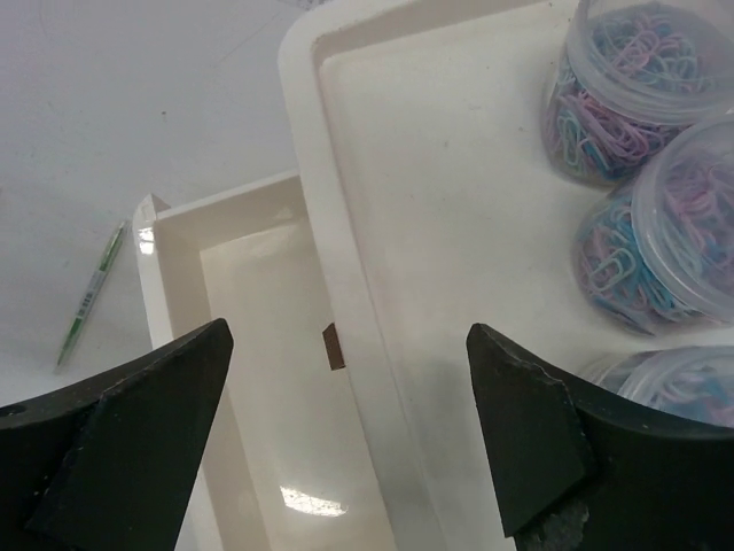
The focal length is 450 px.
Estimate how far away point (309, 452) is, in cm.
39.2
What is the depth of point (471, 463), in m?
0.161
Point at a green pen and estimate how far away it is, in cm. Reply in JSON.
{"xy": [112, 246], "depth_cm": 43.4}
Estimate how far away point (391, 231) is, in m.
0.180
